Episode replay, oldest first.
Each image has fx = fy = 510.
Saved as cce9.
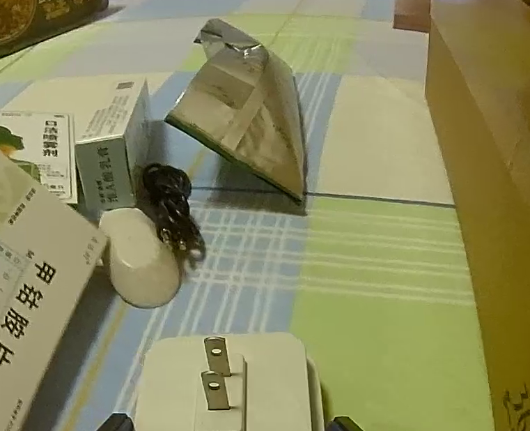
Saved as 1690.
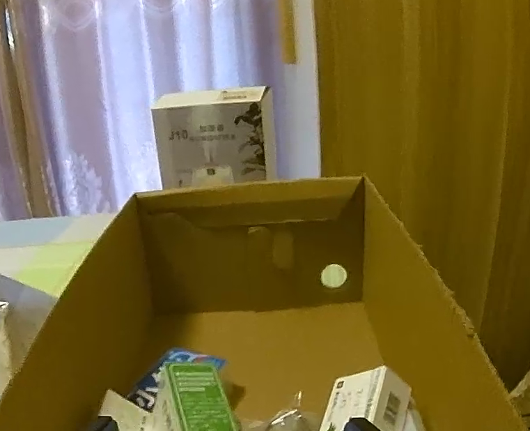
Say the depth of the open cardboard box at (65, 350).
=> Roughly 0.272 m from the viewpoint.
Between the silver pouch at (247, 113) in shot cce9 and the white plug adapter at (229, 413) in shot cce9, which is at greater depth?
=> The farther one is the silver pouch.
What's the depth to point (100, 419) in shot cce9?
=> Its depth is about 0.180 m.
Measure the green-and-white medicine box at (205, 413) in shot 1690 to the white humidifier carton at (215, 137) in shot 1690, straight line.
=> The distance is about 0.418 m.
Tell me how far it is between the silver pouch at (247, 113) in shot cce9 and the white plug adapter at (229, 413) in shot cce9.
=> It comes to 0.188 m.
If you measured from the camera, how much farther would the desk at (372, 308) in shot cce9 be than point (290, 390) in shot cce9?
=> The desk at (372, 308) in shot cce9 is 0.089 m farther back.
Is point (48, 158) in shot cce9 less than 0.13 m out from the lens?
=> No
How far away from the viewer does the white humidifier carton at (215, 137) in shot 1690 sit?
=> Close to 0.616 m.
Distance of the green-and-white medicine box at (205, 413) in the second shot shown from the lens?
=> 0.245 m.
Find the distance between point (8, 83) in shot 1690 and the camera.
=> Its depth is about 1.479 m.
